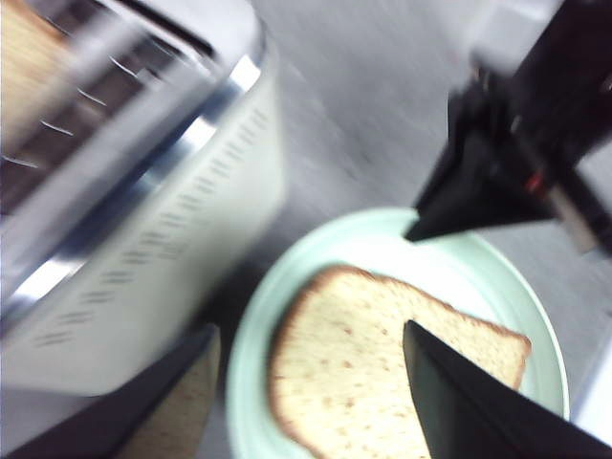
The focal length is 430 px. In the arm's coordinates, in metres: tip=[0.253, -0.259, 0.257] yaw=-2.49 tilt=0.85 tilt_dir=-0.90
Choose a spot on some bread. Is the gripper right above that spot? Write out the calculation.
Bread: at (354, 382)
Where the gripper would land: (322, 394)
Gap right in the image ≈ 0.017 m
Gap up in the image ≈ 0.006 m
Image right, in the arm's axes = (cos(yaw), sin(yaw)) = (cos(-2.49), sin(-2.49)) = (-0.795, -0.606)
Image up, in the arm's axes = (-sin(yaw), cos(yaw)) = (0.606, -0.795)
Move = gap right · image right + gap up · image up = 0.017 · (-0.795, -0.606) + 0.006 · (0.606, -0.795) = (-0.010, -0.015) m
Target = tip + move = (0.253, -0.259) + (-0.010, -0.015) = (0.243, -0.274) m
Distance to move = √((-0.010)² + (-0.015)²) = 0.018 m
Lined up (within 0.02 m)? 0.018 < 0.02, so yes
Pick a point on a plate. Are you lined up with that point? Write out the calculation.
Plate: at (497, 276)
Where the gripper would land: (322, 394)
Gap right in the image ≈ 0.112 m
Gap up in the image ≈ 0.071 m
Image right, in the arm's axes = (cos(yaw), sin(yaw)) = (cos(-2.49), sin(-2.49)) = (-0.795, -0.606)
Image up, in the arm's axes = (-sin(yaw), cos(yaw)) = (0.606, -0.795)
Move = gap right · image right + gap up · image up = 0.112 · (-0.795, -0.606) + 0.071 · (0.606, -0.795) = (-0.046, -0.124) m
Target = tip + move = (0.253, -0.259) + (-0.046, -0.124) = (0.207, -0.383) m
Distance to move = √((-0.046)² + (-0.124)²) = 0.132 m
Lined up (within 0.02 m)? 0.132 ≥ 0.02, so no
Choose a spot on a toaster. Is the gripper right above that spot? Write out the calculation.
Toaster: at (143, 219)
Where the gripper would land: (322, 394)
Gap right in the image ≈ -0.086 m
Gap up in the image ≈ 0.074 m
Image right, in the arm's axes = (cos(yaw), sin(yaw)) = (cos(-2.49), sin(-2.49)) = (-0.795, -0.606)
Image up, in the arm's axes = (-sin(yaw), cos(yaw)) = (0.606, -0.795)
Move = gap right · image right + gap up · image up = -0.086 · (-0.795, -0.606) + 0.074 · (0.606, -0.795) = (0.113, -0.007) m
Target = tip + move = (0.253, -0.259) + (0.113, -0.007) = (0.366, -0.266) m
Distance to move = √(0.113² + (-0.007)²) = 0.113 m
Lined up (within 0.02 m)? 0.113 ≥ 0.02, so no
